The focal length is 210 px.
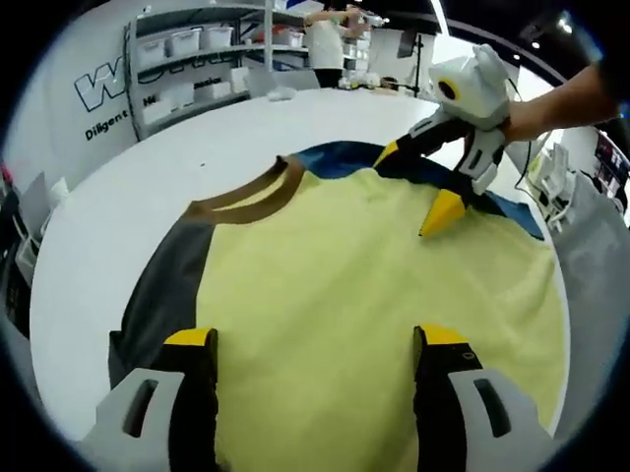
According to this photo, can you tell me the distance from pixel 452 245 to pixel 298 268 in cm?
14.9

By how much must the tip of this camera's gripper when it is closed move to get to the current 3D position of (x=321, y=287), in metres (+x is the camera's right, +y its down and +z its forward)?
(0.004, -0.014, 0.019)

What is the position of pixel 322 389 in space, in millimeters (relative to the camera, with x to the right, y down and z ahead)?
(2, 86, 94)

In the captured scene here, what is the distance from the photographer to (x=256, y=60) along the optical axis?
6.771 feet

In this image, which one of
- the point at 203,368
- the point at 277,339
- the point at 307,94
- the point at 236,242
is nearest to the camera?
the point at 203,368

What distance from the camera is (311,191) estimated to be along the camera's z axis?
0.737 feet

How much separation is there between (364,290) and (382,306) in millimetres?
17

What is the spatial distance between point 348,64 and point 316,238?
4.727 m

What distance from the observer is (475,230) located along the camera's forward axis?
0.193m

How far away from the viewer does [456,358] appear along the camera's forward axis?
6.7cm

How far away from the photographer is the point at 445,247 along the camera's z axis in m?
0.174

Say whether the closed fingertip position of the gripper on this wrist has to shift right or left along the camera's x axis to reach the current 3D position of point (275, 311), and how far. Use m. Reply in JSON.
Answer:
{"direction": "left", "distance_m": 0.026}

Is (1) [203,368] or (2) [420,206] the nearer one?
(1) [203,368]

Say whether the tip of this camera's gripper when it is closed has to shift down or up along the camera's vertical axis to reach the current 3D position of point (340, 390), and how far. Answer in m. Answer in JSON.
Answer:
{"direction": "down", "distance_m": 0.037}

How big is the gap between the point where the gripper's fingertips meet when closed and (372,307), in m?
0.040

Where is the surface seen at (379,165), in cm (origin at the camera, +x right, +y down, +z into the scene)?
(7.8, -9.0, 25.2)

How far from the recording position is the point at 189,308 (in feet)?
0.398

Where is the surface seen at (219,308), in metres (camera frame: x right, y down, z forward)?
(-0.068, 0.050, 0.125)

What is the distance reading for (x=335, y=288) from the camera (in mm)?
143

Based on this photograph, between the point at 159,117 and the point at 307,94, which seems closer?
the point at 307,94

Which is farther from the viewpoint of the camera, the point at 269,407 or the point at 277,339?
the point at 277,339

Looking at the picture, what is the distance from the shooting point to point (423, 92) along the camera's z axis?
2.385m

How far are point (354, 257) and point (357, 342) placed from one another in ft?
0.226

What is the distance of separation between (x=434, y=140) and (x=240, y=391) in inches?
11.81

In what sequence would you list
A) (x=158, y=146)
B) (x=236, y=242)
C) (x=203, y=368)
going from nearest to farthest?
(x=203, y=368)
(x=236, y=242)
(x=158, y=146)

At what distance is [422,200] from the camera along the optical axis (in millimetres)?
227

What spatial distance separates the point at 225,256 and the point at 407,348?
150 millimetres
